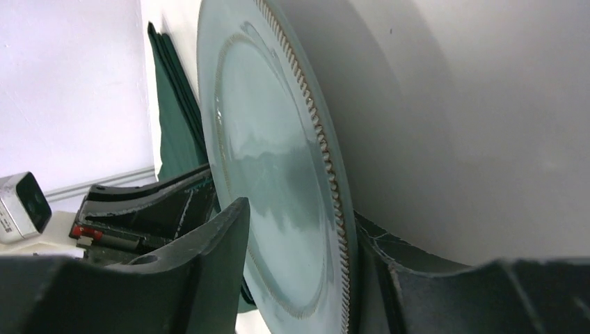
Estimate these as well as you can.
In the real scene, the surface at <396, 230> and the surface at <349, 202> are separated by 3.8 centimetres, point to point.
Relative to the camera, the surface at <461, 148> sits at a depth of 8.6 centimetres.
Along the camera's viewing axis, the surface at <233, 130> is 22.1 centimetres out.
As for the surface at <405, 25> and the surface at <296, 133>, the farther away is the surface at <296, 133>.
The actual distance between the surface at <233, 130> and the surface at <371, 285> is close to 16.7 centimetres.
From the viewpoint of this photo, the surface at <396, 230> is 11.7 centimetres away.
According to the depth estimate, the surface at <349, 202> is 9.0 centimetres from the camera.
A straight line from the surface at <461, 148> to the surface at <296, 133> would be 7.4 centimetres long.
